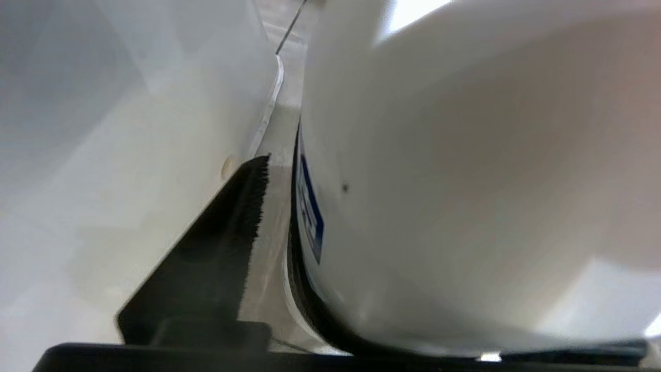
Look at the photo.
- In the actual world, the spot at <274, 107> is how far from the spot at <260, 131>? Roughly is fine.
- 3 centimetres
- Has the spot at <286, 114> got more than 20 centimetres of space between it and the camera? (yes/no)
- yes
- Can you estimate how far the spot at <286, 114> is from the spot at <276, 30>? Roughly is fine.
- 12 centimetres
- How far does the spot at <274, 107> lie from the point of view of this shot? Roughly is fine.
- 34 centimetres
